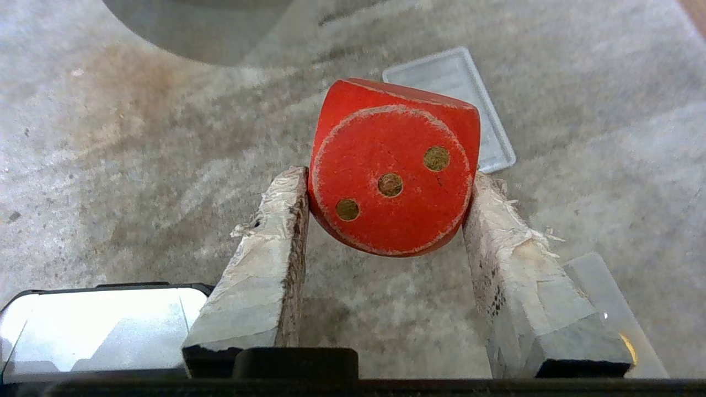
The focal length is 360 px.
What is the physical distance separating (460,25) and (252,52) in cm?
45.4

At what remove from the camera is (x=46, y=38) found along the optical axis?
33.09 inches

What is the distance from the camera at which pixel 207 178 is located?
2.352 feet

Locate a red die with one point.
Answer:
[393,168]

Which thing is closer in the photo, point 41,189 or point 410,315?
point 410,315

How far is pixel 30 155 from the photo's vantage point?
768mm

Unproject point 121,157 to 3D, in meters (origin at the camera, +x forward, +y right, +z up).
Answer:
(0.747, -0.491, 0.093)

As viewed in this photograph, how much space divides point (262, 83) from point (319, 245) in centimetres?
37.0

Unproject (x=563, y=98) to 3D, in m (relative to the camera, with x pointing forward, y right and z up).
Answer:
(0.687, 0.416, 0.202)

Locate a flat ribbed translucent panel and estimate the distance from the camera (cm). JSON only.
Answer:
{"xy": [447, 82], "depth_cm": 71.3}

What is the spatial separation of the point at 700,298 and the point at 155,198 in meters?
1.00

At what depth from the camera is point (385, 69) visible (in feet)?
2.41

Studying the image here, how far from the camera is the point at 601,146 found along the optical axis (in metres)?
0.66

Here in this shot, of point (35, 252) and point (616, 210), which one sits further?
point (35, 252)

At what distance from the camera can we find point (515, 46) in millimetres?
722

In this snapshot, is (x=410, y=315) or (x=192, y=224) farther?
(x=192, y=224)

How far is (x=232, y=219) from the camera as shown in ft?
2.27

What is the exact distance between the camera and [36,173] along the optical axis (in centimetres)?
75.7

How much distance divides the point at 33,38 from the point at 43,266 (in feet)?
1.83
